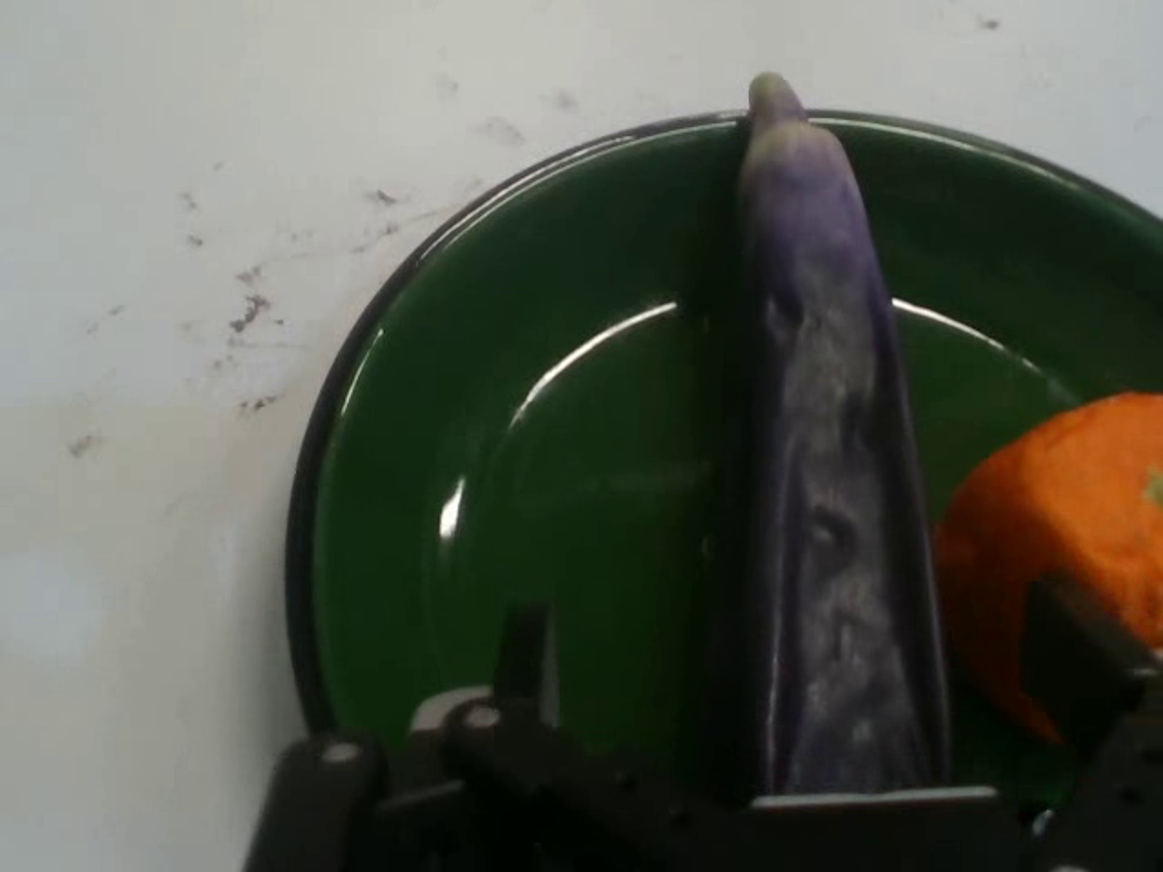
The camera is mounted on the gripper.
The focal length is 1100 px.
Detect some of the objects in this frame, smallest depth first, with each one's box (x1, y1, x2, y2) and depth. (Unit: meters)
1. purple eggplant: [714, 74, 950, 798]; 0.184 m
2. orange fruit: [936, 394, 1163, 738]; 0.196 m
3. green plate: [287, 114, 1163, 796]; 0.251 m

